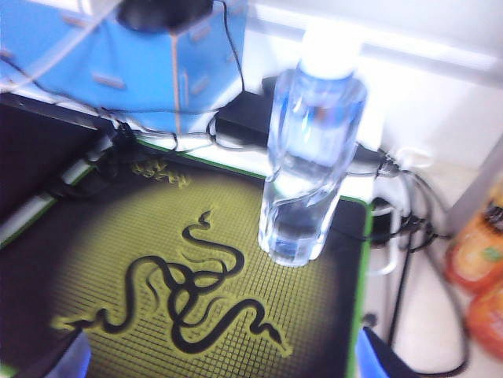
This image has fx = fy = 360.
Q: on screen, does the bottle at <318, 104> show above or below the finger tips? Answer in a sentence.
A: In the photo, the bottle at <318, 104> is above the finger tips.
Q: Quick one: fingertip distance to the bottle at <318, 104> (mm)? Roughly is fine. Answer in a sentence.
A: Distance is 147 mm.
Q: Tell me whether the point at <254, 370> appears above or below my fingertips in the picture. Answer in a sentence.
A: The point at <254, 370> appears below the fingertips in the picture.
